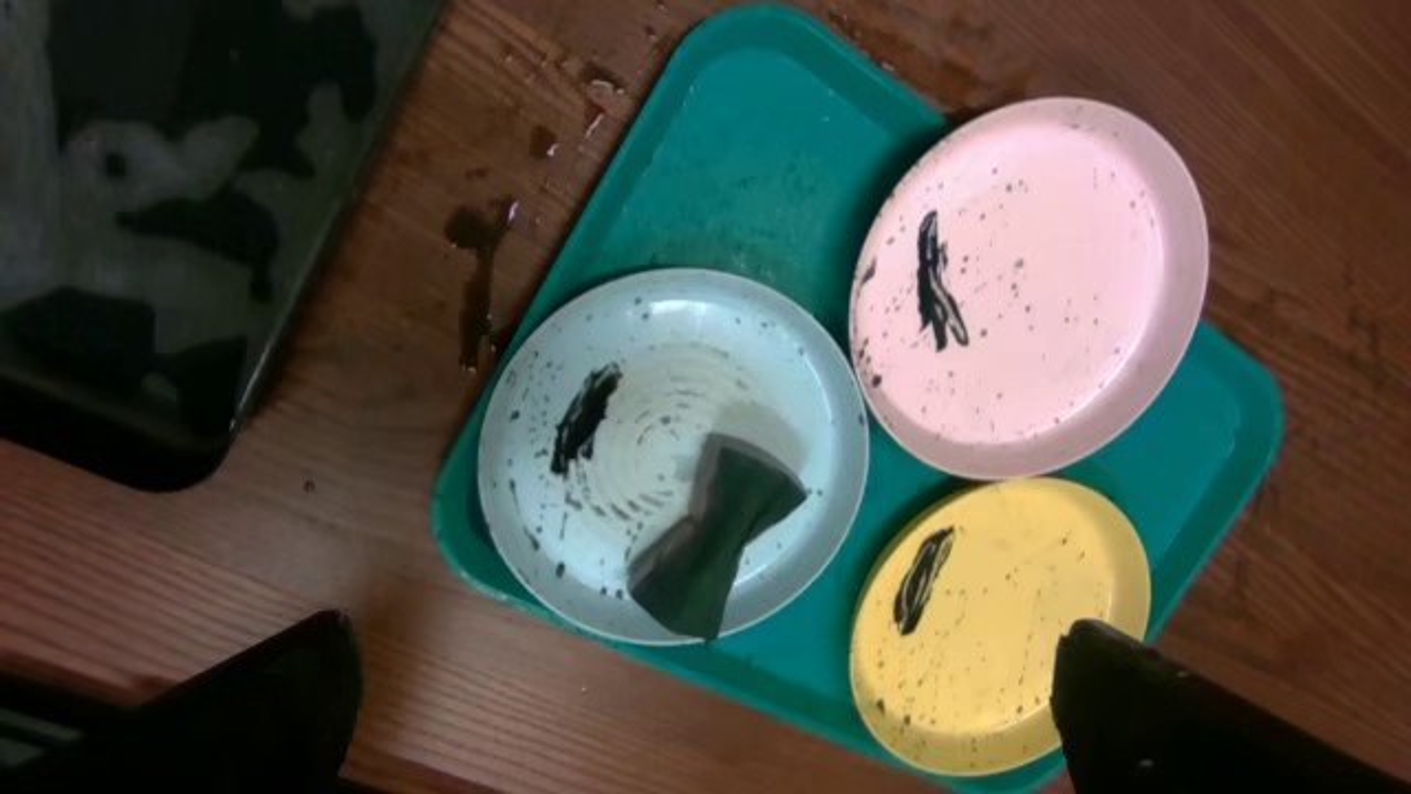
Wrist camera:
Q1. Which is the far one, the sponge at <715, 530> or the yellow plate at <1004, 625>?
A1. yellow plate

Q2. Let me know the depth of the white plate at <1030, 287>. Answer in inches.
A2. 14.2

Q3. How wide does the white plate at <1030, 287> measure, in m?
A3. 0.182

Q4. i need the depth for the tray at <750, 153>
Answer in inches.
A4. 13.0

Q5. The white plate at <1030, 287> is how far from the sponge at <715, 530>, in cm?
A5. 20.0

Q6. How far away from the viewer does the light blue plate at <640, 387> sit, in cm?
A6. 34.3

